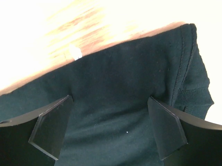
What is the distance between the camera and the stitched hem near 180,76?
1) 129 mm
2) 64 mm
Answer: 1
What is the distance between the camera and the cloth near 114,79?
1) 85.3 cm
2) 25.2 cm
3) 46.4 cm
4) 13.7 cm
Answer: 4
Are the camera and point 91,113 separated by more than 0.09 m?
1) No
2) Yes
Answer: 2
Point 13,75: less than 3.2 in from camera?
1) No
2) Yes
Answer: 1
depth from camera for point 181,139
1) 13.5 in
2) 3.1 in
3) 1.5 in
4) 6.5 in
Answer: 2
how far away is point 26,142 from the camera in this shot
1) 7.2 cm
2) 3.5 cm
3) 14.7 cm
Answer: 1
